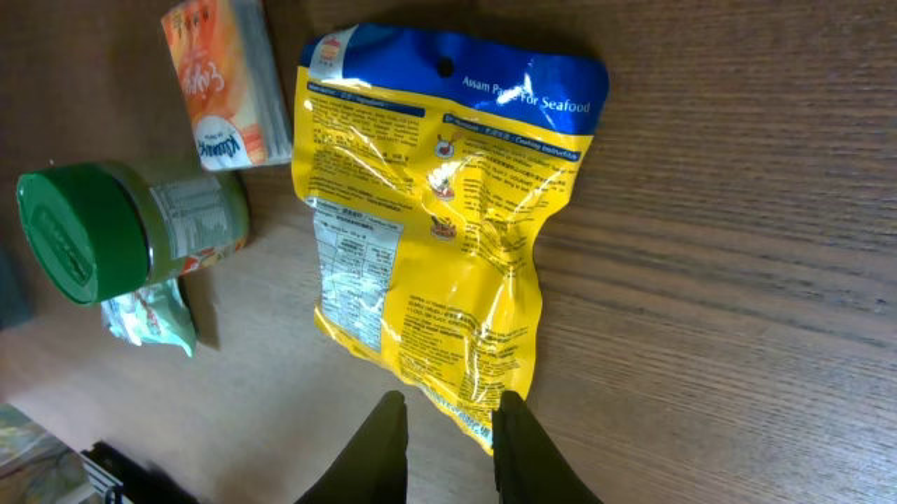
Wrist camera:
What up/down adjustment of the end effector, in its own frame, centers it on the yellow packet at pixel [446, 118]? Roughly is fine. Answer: Up by 2 in.
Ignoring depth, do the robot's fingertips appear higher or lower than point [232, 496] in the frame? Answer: Higher.
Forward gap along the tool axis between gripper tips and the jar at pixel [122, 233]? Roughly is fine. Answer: 5 in.
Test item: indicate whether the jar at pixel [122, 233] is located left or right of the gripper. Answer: Left.
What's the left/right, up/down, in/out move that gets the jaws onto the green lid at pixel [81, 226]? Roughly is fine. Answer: Left by 6 in, then up by 0 in, then forward by 4 in.
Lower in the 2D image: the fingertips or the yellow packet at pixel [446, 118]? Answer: The fingertips.
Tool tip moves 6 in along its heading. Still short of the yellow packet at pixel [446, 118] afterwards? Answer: No.
